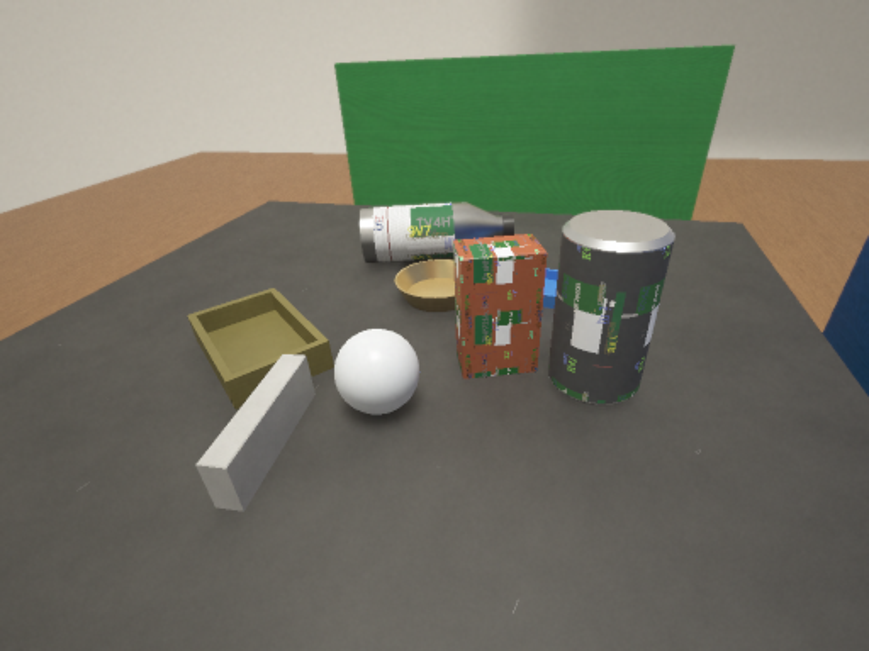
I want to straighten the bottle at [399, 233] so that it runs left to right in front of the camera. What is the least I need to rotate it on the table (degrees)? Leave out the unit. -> 3
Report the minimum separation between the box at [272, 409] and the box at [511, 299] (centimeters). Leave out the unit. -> 11.3
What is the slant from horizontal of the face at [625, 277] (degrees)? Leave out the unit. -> 90
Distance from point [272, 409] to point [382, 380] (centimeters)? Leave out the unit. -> 7.1
